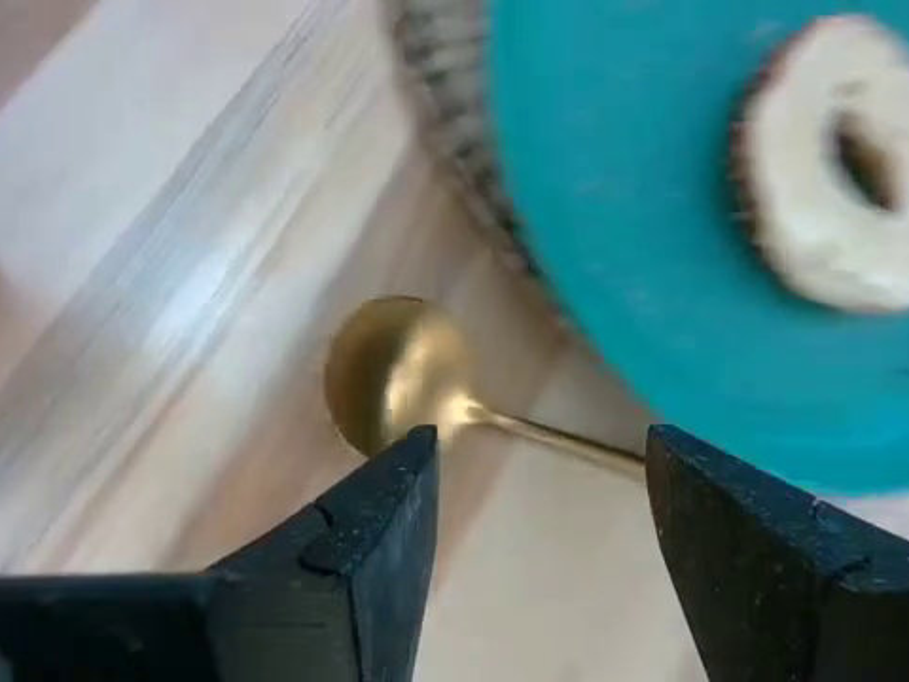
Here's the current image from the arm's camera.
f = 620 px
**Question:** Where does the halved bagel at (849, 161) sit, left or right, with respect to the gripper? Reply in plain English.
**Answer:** Easy: right.

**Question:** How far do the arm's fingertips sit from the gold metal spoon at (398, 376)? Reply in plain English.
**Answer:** 6.4 cm from the fingertips.

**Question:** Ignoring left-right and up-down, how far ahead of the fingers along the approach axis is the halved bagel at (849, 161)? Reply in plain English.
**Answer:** Approx. 12.2 cm.

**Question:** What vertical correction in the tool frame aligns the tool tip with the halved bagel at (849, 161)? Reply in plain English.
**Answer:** 4.4 cm up in the wrist view.

